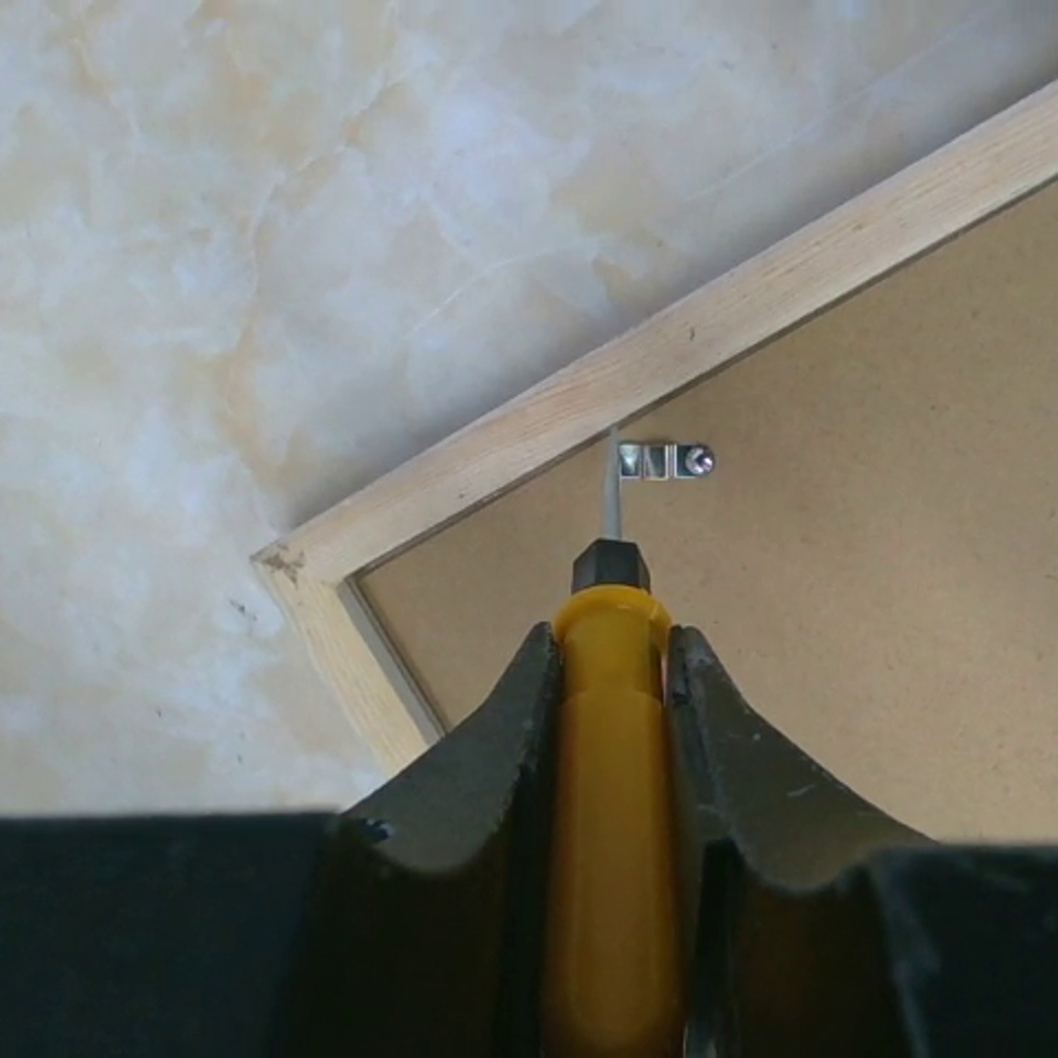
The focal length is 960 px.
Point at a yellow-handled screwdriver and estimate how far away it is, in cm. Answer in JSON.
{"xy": [616, 948], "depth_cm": 9.0}
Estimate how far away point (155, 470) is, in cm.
24.4
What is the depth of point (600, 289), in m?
0.216
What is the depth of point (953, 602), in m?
0.208
